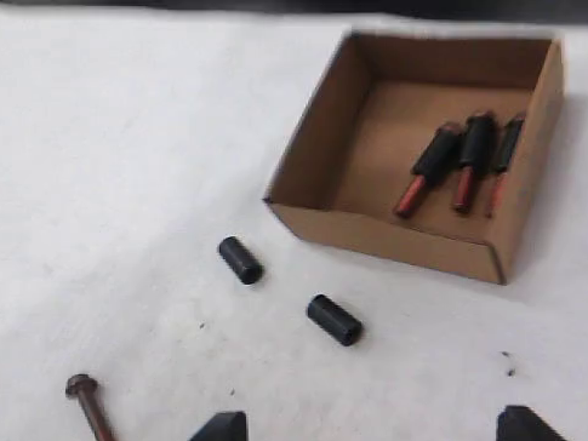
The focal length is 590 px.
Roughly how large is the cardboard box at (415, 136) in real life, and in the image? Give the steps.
True span ~ 15.9 cm
Opposite edges: (305, 111), (544, 165)
Span in pixels = sqrt((544 - 305)**2 + (165 - 111)**2) = 245 px
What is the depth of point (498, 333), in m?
0.333
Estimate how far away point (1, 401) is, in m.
0.411
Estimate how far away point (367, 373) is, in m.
0.344
